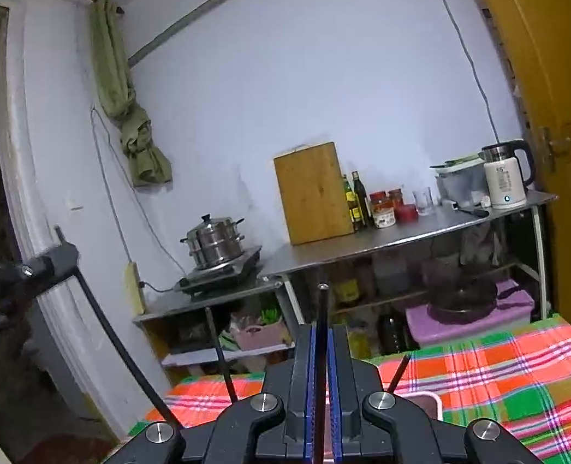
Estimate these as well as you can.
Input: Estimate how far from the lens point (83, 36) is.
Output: 1.333 m
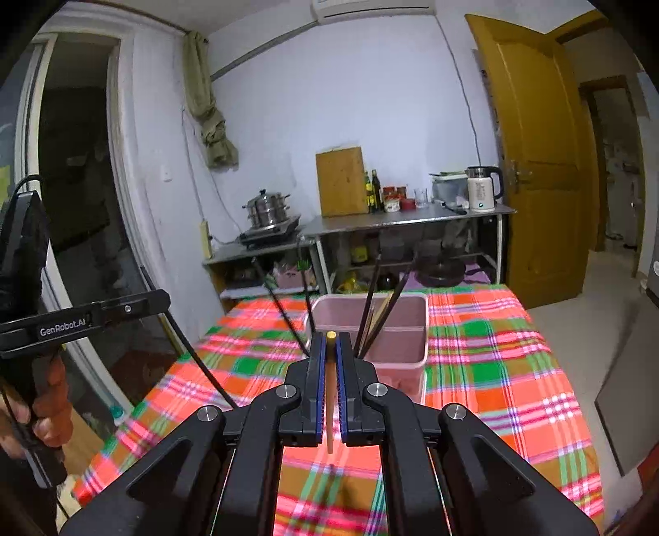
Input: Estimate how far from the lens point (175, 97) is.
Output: 1.092 m
